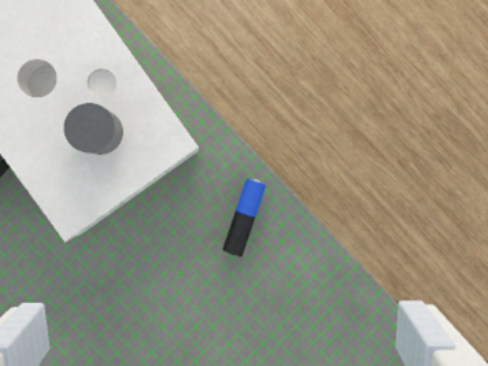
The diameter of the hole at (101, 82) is 2.2 cm.
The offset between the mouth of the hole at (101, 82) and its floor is 0.5 cm.
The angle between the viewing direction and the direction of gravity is 6 degrees.
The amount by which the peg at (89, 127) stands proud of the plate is 3.2 cm.
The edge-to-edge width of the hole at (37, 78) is 2.9 cm.
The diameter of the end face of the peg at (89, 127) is 3.4 cm.
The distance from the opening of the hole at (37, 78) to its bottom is 2.0 cm.
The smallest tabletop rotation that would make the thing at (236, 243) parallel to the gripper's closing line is 70 degrees.
